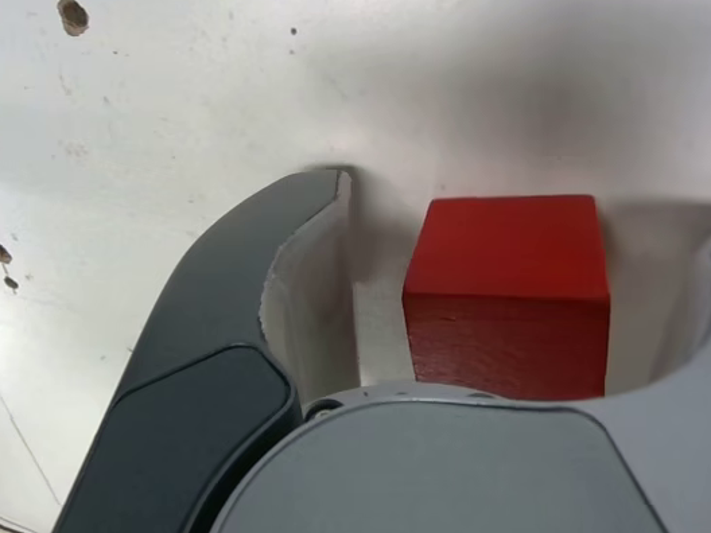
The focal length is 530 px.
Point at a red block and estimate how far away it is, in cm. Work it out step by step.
Position in the image: (506, 302)
Opposite edges: (403, 297), (609, 297)
Apparent size = 609 − 403 = 206 px
Physical size ≈ 4.1 cm
Depth = focal length × physical size / apparent size = 530 × 4.1 / 206 = 10.5 cm
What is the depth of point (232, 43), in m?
0.134
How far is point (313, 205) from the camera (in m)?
0.107
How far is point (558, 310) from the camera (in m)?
0.105
